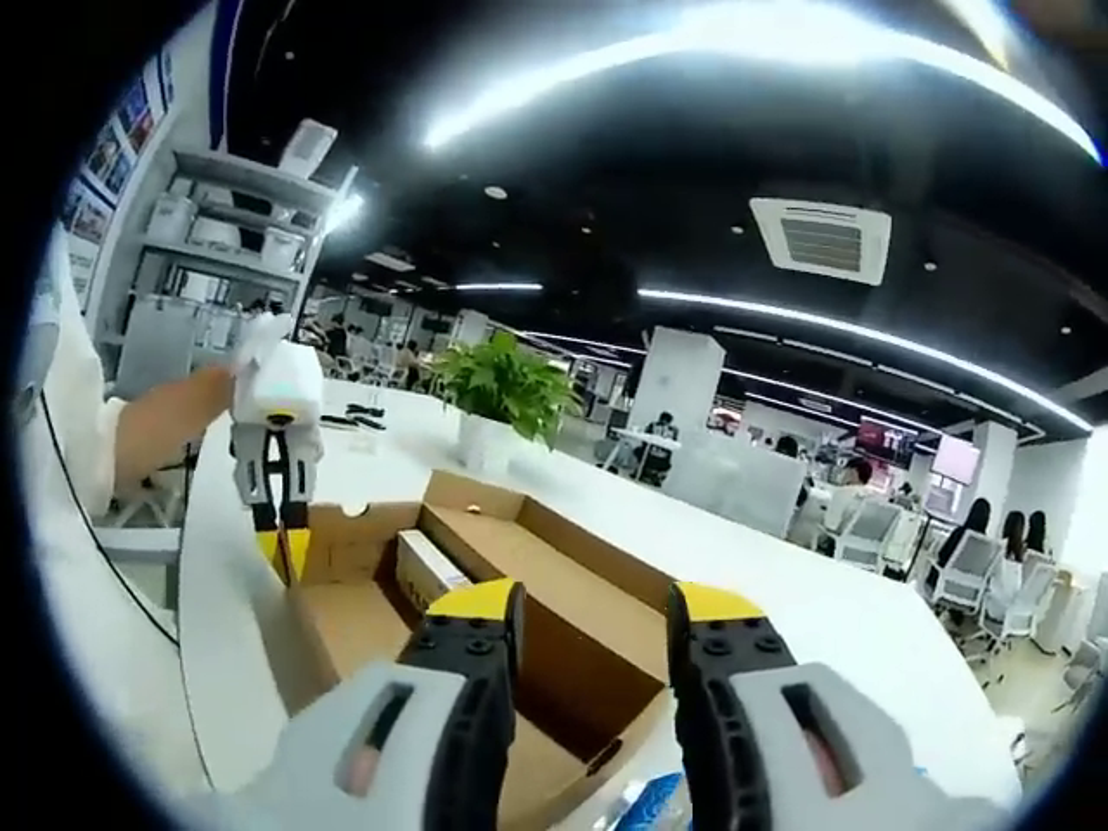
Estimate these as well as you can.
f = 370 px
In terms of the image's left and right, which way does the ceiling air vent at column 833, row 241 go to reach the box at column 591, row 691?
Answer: Left
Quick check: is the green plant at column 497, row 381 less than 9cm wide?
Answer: No
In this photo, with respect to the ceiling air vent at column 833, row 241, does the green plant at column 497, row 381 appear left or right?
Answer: Left
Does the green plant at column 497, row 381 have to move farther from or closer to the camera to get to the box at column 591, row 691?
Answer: Closer
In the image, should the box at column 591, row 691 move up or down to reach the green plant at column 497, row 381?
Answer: Up
